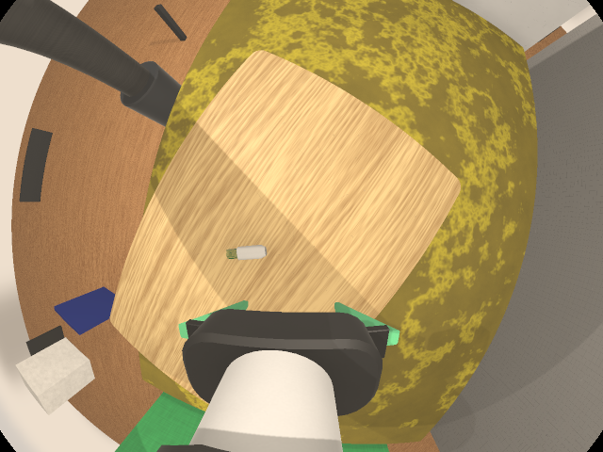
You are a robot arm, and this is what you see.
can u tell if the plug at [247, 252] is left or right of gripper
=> Left.
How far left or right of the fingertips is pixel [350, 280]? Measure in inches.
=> 2.7 inches to the right.
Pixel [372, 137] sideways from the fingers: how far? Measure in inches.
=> 3.8 inches to the right.
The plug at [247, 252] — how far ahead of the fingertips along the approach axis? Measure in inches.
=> 4.2 inches.
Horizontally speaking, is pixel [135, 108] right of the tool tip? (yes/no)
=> No.
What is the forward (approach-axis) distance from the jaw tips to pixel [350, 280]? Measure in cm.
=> 11.8 centimeters.
